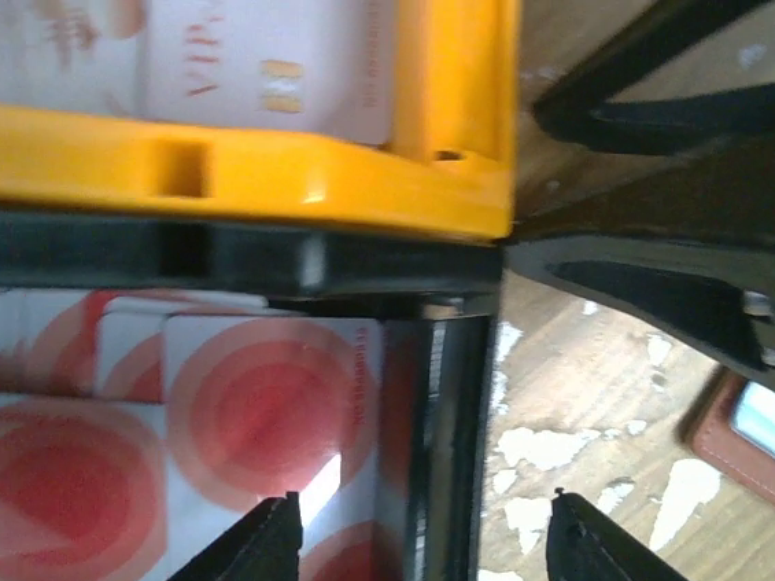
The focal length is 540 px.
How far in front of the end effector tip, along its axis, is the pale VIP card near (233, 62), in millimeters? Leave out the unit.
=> 65
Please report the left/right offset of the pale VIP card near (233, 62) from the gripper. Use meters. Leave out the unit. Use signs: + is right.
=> -0.043
